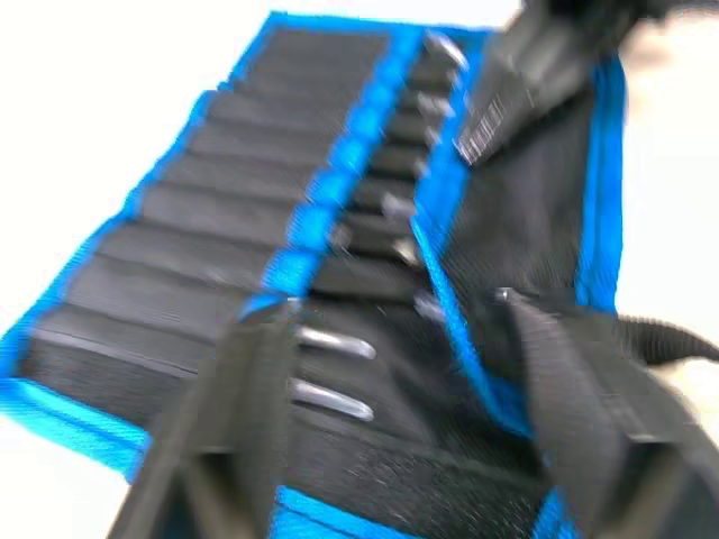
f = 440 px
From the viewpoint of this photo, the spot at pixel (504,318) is 9 centimetres away.
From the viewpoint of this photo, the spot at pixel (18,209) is 17 centimetres away.
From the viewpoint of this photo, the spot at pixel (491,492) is 8 centimetres away.
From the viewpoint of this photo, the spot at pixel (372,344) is 10 centimetres away.
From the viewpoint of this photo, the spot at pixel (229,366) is 6 centimetres away.
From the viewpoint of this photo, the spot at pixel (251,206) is 16 centimetres away.
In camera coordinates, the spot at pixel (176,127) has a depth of 19 centimetres.
